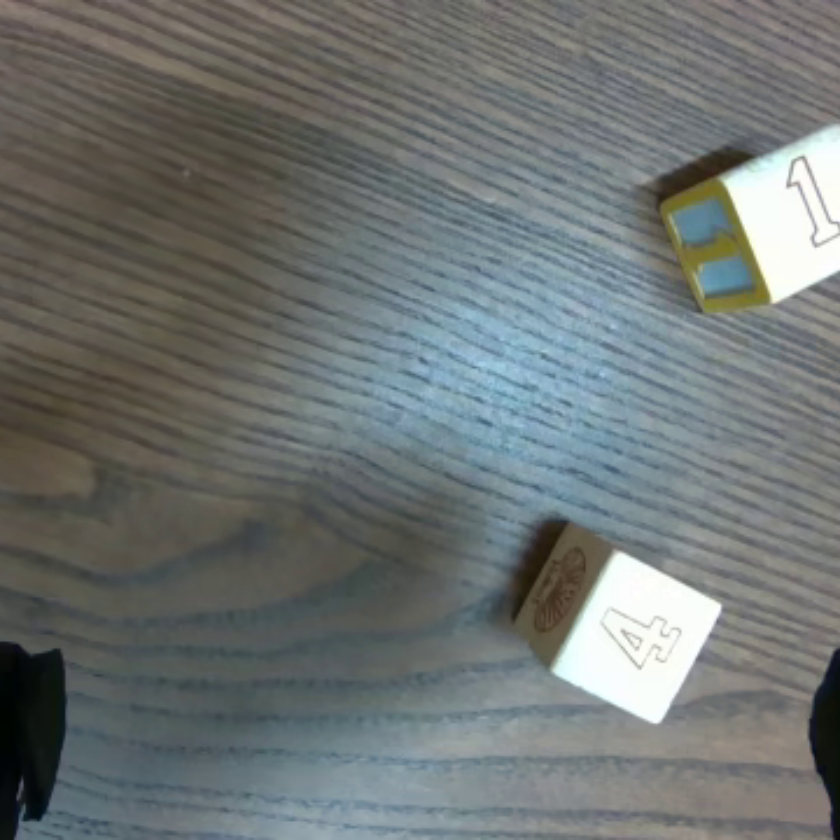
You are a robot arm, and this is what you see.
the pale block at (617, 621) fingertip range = 8.2 centimetres
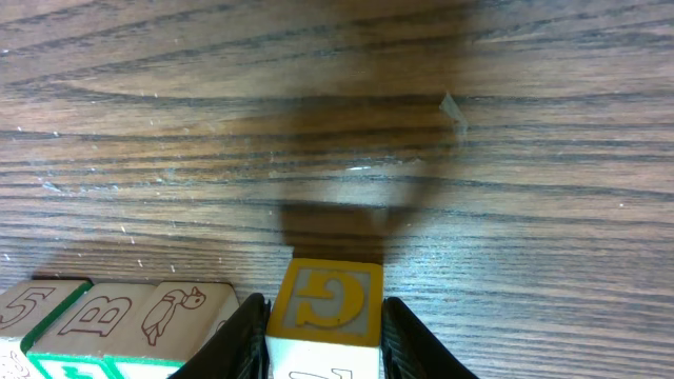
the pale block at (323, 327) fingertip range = 1.0 centimetres
